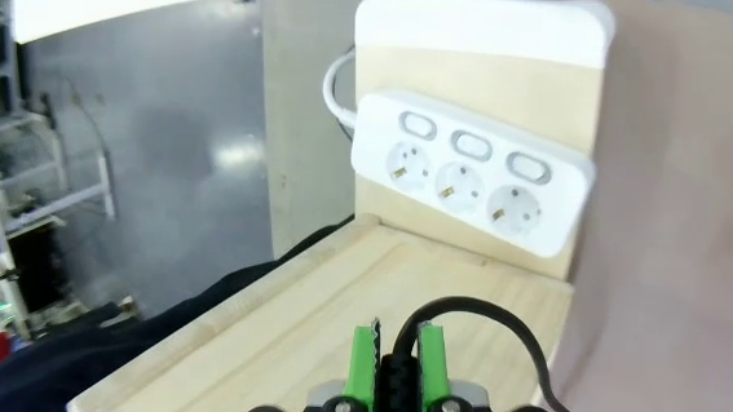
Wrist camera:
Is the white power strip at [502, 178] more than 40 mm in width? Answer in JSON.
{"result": true}
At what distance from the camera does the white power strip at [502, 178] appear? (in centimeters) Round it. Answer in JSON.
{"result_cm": 30}
